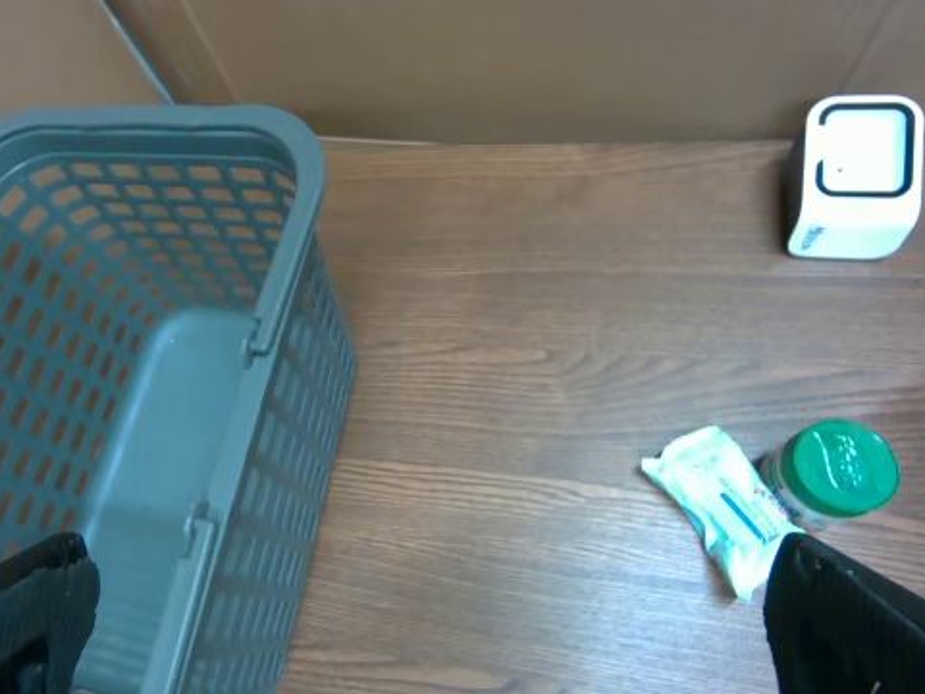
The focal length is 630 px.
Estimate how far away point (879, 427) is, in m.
0.514
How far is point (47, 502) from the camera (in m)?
0.560
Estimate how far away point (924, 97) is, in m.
0.576
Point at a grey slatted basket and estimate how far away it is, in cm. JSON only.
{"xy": [87, 384], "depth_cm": 59.0}
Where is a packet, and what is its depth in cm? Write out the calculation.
Position in the image: (700, 471)
Edge pixels: (696, 528), (759, 481)
Apparent span = √((759 - 696)² + (528 - 481)²) = 79 px
Real span ≈ 6.2 cm
Depth = focal length · real span / apparent span = 630 · 6.2 / 79 = 49.4 cm
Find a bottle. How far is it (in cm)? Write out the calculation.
Position in the image: (829, 473)
Edge pixels: (784, 506), (885, 439)
Apparent span = √((885 - 784)² + (506 - 439)²) = 121 px
Real span ≈ 8.2 cm
Depth = focal length · real span / apparent span = 630 · 8.2 / 121 = 42.7 cm
